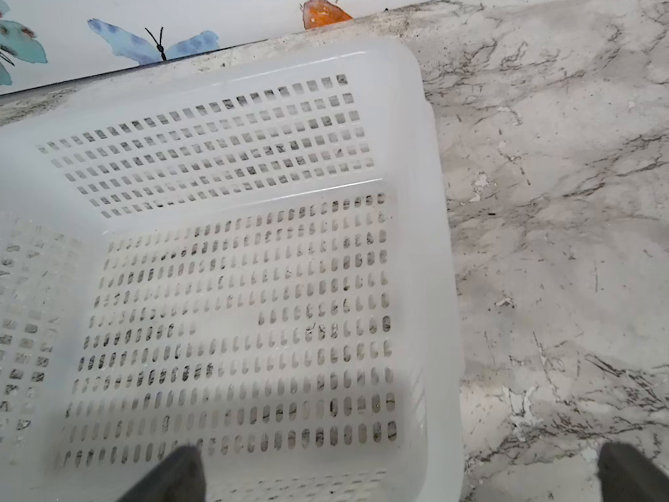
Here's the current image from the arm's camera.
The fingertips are 18.5 cm off the work surface.
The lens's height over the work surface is 29.0 cm.
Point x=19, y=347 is 4.5 cm above the work surface.
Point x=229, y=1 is 3.5 cm above the work surface.
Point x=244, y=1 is 3.2 cm above the work surface.
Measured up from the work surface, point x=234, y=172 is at 3.8 cm.
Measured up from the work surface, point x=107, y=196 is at 4.1 cm.
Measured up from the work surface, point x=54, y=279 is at 3.7 cm.
